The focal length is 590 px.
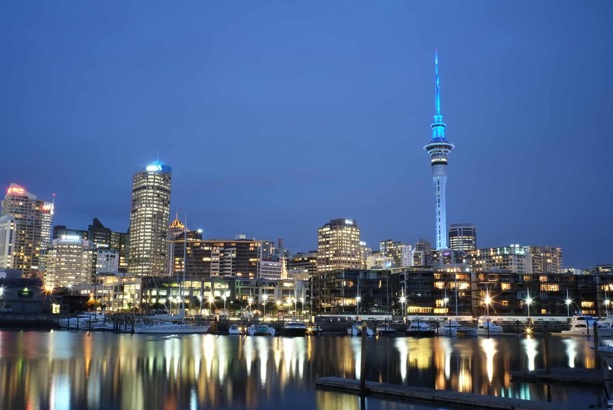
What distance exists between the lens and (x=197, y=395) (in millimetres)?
42125

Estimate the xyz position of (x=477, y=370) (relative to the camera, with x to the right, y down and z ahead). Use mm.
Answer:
(16579, 16038, 57469)

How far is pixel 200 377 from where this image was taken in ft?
167

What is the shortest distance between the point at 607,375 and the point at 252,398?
2702 centimetres

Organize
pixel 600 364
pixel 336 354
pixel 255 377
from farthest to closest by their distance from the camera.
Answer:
pixel 336 354
pixel 600 364
pixel 255 377

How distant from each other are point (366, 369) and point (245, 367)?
11883 millimetres

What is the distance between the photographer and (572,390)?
1695 inches

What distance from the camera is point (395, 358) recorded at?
68.7 metres

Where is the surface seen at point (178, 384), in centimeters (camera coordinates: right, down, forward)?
(-1005, 1416, 4678)

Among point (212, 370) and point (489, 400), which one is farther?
point (212, 370)

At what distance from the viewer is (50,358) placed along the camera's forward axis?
6444 cm

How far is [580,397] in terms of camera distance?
1601 inches

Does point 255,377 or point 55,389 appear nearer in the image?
point 55,389

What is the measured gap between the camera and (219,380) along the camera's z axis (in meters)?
49.4

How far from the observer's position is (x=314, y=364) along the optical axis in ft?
204

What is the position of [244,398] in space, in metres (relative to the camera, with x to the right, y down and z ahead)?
(-4.37, 13.63, 41.75)

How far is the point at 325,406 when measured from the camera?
127ft

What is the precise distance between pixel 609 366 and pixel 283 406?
2933 cm

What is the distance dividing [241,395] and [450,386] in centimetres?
1673

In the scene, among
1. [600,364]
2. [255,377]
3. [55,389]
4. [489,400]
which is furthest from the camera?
[600,364]

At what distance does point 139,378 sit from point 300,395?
49.9ft

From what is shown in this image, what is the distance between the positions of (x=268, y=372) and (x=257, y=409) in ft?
56.5

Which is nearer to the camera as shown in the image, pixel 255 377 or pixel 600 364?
pixel 255 377
